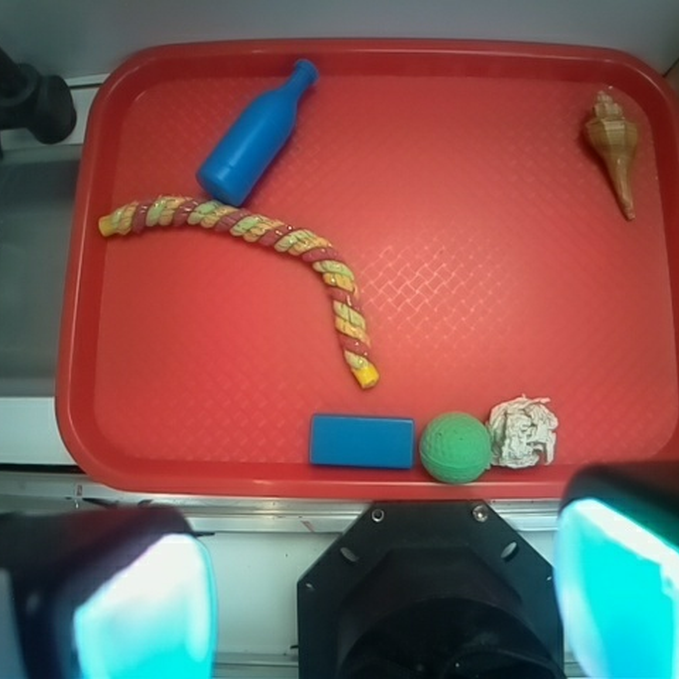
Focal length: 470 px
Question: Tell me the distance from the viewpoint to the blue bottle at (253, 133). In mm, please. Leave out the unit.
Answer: 313

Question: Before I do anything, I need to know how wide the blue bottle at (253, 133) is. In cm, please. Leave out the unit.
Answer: 3.5

